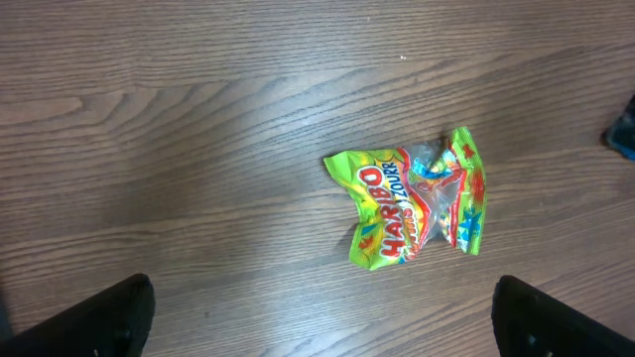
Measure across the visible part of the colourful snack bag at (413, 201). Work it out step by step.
Real span ≈ 13.6 cm
Opposite edges: (358, 213), (485, 187)
Span in the image = √((485 − 358)² + (213 − 187)²) = 130 px
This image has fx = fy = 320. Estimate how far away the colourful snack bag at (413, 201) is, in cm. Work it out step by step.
Depth = focal length × real span / span in the image = 320 × 13.6 / 130 = 33.5 cm
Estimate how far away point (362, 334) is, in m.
0.37
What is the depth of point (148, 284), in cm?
9.6
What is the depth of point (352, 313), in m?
0.36
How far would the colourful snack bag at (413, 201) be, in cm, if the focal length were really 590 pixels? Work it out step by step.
Depth = focal length × real span / span in the image = 590 × 13.6 / 130 = 61.7 cm
